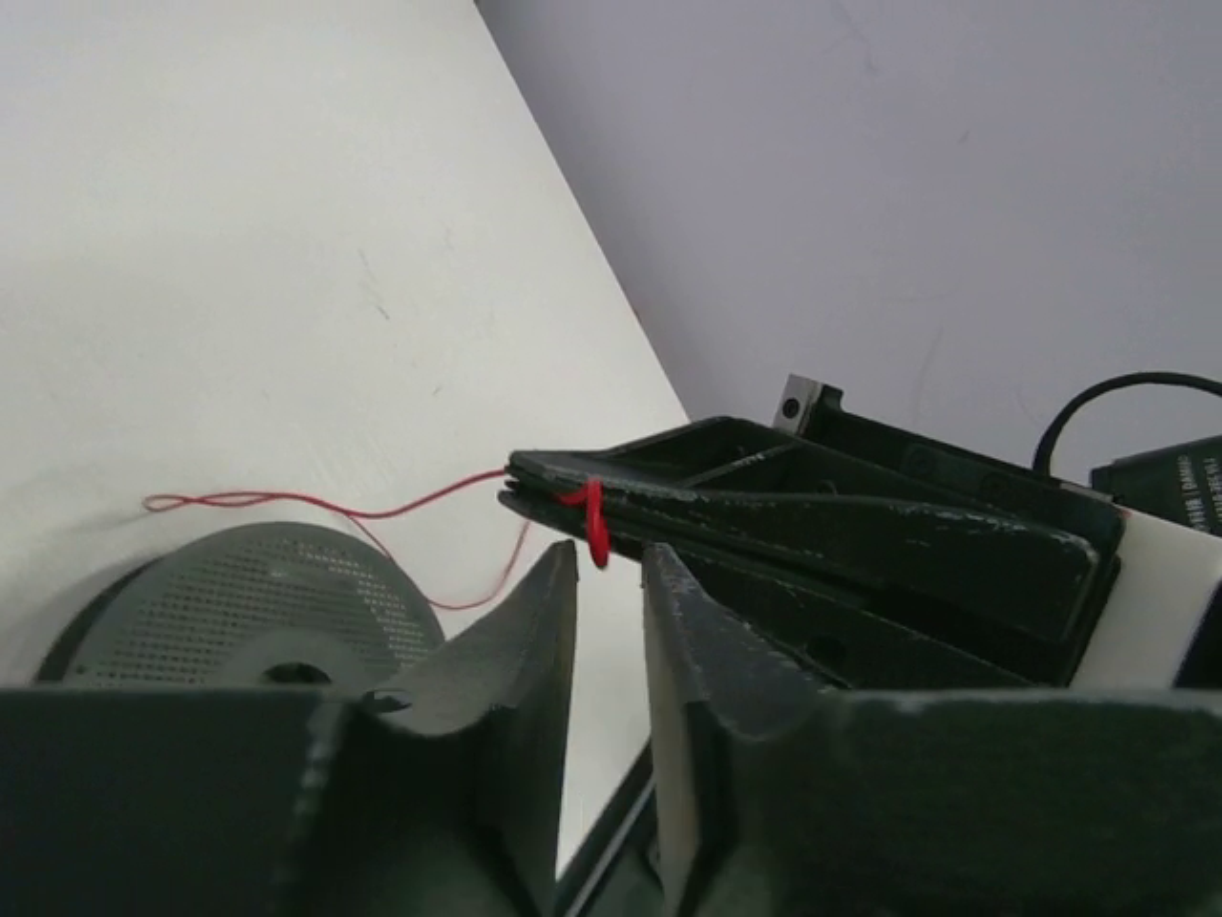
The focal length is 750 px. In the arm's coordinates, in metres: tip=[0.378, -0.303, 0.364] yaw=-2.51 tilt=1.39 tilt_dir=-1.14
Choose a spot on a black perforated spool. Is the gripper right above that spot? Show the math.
Black perforated spool: at (277, 602)
Spot straight below the gripper: (91, 695)
Gap right in the picture ~ 0.056 m
Gap up in the picture ~ 0.046 m
Picture right, in the arm's axes = (cos(yaw), sin(yaw)) = (cos(-2.51), sin(-2.51)) = (-0.807, -0.590)
Picture up, in the arm's axes = (-sin(yaw), cos(yaw)) = (0.590, -0.807)
Move = gap right * picture right + gap up * picture up = 0.056 * (-0.807, -0.590) + 0.046 * (0.590, -0.807) = (-0.018, -0.070) m
Target = tip + move = (0.378, -0.303) + (-0.018, -0.070) = (0.360, -0.373) m
Length of the move = sqrt((-0.018)**2 + (-0.070)**2) = 0.072 m
Lined up (within 0.02 m)? 0.072 >= 0.02, so no
